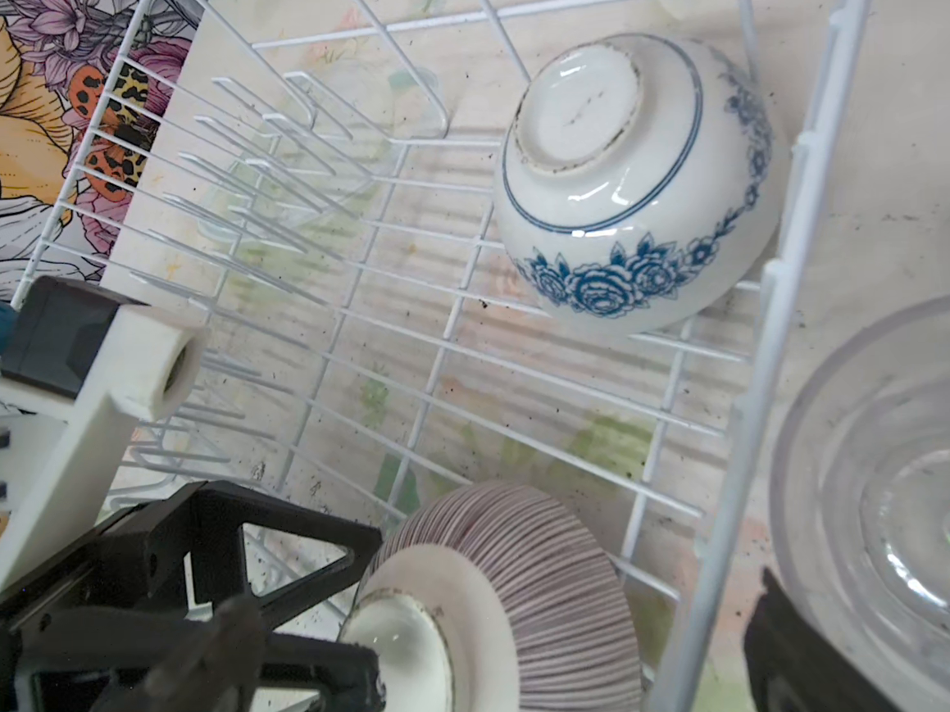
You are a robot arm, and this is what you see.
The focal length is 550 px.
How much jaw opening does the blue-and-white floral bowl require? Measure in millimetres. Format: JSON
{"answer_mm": 98}
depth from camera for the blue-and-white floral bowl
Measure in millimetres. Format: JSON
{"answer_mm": 173}
